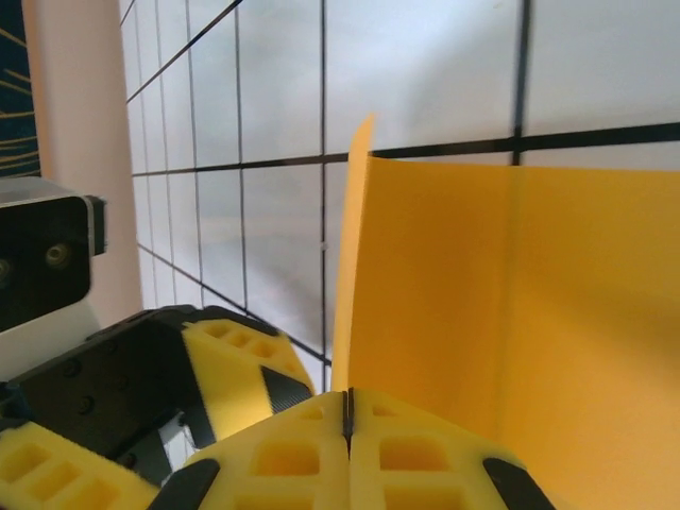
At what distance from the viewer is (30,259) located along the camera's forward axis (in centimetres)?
13.3

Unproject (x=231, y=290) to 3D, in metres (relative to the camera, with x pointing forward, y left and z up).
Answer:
(0.317, 0.082, -0.023)

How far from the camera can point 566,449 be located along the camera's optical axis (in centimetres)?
11.4

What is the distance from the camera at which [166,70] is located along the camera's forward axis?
0.405 metres

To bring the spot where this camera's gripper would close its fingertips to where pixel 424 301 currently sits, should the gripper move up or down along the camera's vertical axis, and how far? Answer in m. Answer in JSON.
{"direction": "up", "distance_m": 0.020}

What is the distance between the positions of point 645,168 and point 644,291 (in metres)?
0.028

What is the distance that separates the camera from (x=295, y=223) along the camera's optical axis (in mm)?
225

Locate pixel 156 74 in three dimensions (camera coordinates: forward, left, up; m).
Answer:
(0.441, 0.194, 0.195)

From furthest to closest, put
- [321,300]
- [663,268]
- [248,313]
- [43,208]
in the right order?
[248,313] → [321,300] → [43,208] → [663,268]

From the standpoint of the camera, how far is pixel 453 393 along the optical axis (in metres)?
0.145

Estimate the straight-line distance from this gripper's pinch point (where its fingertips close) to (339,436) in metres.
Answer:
0.025

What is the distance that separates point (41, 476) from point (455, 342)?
122 mm

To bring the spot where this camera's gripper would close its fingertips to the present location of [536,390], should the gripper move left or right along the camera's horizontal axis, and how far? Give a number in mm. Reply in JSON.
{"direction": "right", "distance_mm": 54}

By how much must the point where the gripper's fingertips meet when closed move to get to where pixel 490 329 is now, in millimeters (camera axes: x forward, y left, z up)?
(37, -45, 13)

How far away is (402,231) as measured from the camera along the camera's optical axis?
0.153 metres

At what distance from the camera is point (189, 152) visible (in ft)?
1.205

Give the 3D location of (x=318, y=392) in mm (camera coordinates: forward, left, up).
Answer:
(224, 11, -71)

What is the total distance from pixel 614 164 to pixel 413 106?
0.231 feet

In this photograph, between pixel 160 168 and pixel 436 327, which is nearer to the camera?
pixel 436 327

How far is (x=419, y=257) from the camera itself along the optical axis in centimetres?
14.9

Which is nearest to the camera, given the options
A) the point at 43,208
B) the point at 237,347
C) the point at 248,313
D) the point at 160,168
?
the point at 43,208

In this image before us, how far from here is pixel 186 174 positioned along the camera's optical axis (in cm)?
38.3

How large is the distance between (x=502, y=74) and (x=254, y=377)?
0.131m

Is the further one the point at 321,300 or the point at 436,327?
the point at 321,300

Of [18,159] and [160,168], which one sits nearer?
[160,168]

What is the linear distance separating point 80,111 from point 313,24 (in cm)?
54.4

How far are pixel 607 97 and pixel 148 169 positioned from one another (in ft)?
1.686
